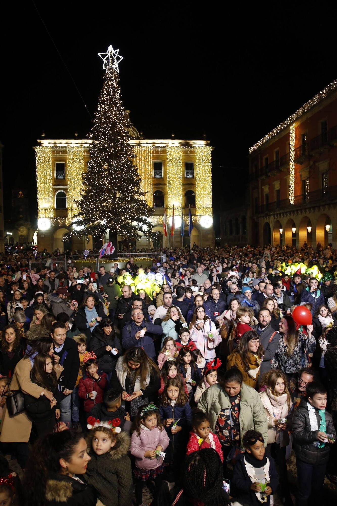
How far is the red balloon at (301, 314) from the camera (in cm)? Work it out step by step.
Edge pixels: (299, 305), (299, 326)
Actual size ≈ 30.9 cm
Size in the image = 326 - 305 = 21 px
Focal length ≈ 340 px
Depth = focal length * actual size / size in the image = 340 * 30.9 / 21 = 500.3 cm
